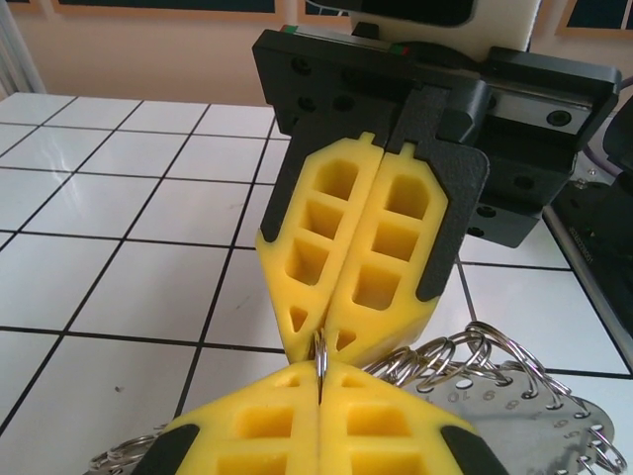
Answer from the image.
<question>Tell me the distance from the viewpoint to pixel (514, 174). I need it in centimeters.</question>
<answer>12.5 cm</answer>
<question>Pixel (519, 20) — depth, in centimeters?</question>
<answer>9.5 cm</answer>
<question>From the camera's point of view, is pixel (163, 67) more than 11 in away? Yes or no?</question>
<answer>yes</answer>
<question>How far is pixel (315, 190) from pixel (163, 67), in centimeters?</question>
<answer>59.7 cm</answer>
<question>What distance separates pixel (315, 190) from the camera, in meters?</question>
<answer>0.106 m</answer>
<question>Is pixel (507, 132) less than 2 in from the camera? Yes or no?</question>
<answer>no</answer>
